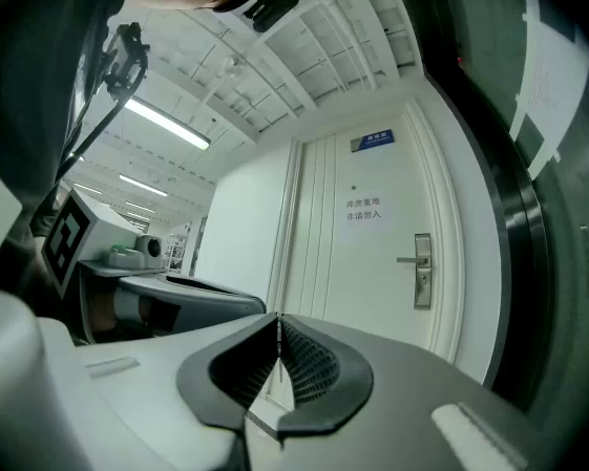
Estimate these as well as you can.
[request] Measure how much further back the blue sign at pixel (373, 138) is relative to the door lock at pixel (421, 271). In feet, please.
[reply] Roughly 1.0 feet farther from the camera.
[request] Estimate the camera's range to the printed notice at pixel (363, 209). In feet, please.
[reply] It's roughly 2.7 feet from the lens.
[request] Depth-wise, which is further back, pixel (227, 232) or pixel (211, 315)?
[reply] Pixel (227, 232) is further.
[request] How far back from pixel (364, 251) is pixel (215, 206) along the optical axis? In feet, please.
[reply] The gap is 3.6 feet.
[request] Is the distance from the camera to pixel (270, 147) greater than the distance to pixel (191, 206)? (yes/no)
[reply] no
[request] Find the real distance, not the image one, between the door lock at pixel (421, 271) and pixel (215, 206). In feet, please.
[reply] My estimate is 6.9 feet.
[request] Along the viewing direction, how far away is pixel (253, 174)? In feet, please.
[reply] The camera is 5.1 feet from pixel (253, 174).
[request] In three-dimensional space, how far apart are the printed notice at pixel (363, 209) and the blue sign at pixel (373, 138)? In feet, please.
[reply] 1.7 feet
